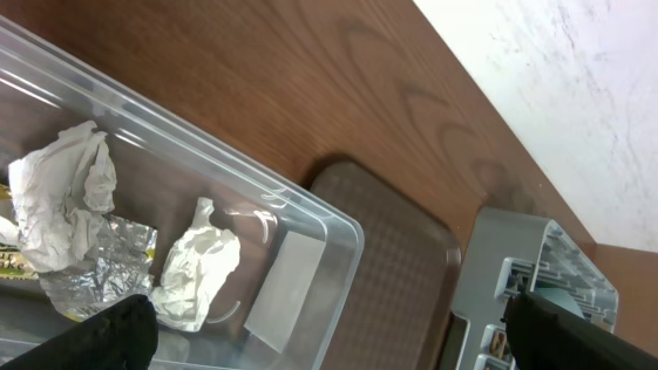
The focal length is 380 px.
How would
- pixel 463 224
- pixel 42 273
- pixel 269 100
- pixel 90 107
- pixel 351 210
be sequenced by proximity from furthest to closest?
pixel 463 224 > pixel 351 210 > pixel 269 100 > pixel 90 107 > pixel 42 273

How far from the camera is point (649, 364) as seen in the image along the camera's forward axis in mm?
61

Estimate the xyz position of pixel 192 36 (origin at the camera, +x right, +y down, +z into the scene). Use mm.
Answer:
(-106, -116, 295)

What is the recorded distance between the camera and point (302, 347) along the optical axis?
0.28 metres

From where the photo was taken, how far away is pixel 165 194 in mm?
286

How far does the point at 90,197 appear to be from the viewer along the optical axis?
22.0 cm

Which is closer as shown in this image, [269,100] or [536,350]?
[536,350]

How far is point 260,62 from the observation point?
33.4 cm

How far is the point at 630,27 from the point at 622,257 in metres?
0.82

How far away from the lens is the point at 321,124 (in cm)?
38.2

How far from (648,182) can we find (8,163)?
85.3cm

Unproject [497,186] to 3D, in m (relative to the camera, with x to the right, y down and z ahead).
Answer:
(0.281, 0.003, 0.633)

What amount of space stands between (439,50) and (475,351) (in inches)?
15.97

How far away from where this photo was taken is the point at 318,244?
311mm

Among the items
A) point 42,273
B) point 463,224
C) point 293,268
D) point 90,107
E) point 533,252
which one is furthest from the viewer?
point 463,224

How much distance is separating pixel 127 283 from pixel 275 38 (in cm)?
23.4

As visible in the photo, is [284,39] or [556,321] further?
[284,39]

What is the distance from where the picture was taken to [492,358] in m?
0.50

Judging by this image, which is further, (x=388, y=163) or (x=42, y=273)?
(x=388, y=163)

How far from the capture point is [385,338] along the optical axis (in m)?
0.47

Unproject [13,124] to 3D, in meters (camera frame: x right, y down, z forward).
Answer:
(-0.191, -0.037, 0.228)

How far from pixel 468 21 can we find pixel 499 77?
0.12 m

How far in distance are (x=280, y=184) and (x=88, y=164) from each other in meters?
0.12
